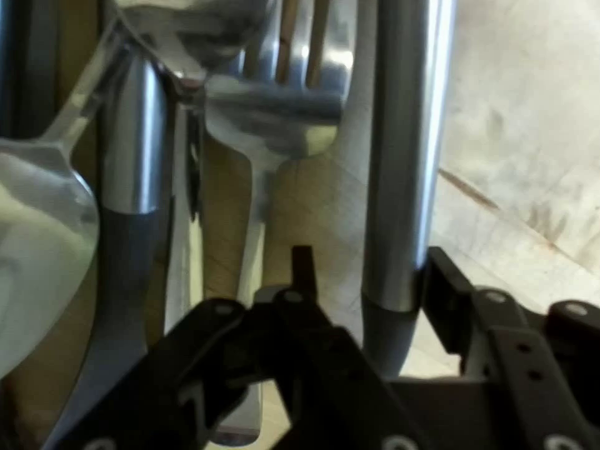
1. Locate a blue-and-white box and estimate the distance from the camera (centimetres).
not in view
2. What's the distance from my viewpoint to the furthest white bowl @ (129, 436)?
not found
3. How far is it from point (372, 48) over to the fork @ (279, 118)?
4.0 centimetres
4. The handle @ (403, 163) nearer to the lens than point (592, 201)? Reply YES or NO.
YES
